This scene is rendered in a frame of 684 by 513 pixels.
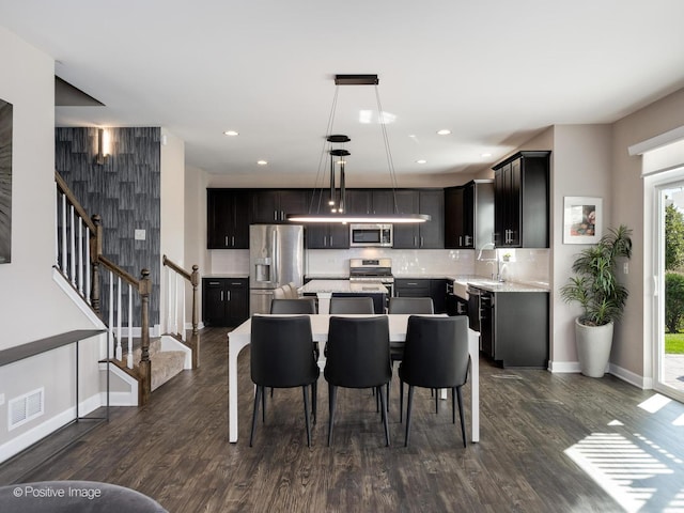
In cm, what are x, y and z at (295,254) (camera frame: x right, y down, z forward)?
(-79, -3, 809)

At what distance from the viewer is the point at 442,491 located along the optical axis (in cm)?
262

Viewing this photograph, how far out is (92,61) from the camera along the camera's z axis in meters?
3.55

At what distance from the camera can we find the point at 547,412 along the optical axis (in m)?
3.95

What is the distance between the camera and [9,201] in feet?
10.1

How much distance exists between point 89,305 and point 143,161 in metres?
2.15

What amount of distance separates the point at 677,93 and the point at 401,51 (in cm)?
258

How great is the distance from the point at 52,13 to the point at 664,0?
11.5 ft

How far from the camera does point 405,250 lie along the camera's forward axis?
28.9ft

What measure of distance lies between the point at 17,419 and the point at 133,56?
2594 mm

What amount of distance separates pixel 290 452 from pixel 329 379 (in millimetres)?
528

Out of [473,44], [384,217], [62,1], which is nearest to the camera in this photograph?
[62,1]

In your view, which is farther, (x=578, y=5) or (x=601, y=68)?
(x=601, y=68)

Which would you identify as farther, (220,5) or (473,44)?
(473,44)

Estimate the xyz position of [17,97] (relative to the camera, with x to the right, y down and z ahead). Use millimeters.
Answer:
(-2177, -1065, 3215)

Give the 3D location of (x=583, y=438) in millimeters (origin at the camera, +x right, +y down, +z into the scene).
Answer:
(1701, 1286, 3381)

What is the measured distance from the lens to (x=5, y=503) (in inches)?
41.3

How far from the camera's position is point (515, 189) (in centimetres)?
563

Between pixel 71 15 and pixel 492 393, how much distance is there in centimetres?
436

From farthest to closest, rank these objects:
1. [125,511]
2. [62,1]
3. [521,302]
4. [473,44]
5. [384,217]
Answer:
1. [521,302]
2. [384,217]
3. [473,44]
4. [62,1]
5. [125,511]

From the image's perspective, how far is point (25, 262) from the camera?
3.25 metres

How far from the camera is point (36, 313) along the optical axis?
11.0 feet
